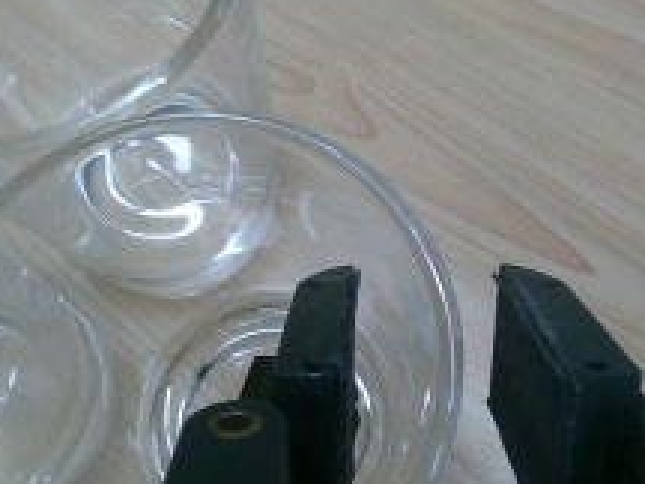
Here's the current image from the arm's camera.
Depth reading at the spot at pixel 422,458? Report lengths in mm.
155 millimetres
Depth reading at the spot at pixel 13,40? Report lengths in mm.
218 millimetres
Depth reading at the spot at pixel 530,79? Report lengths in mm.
194 millimetres
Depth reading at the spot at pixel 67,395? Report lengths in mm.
159 millimetres
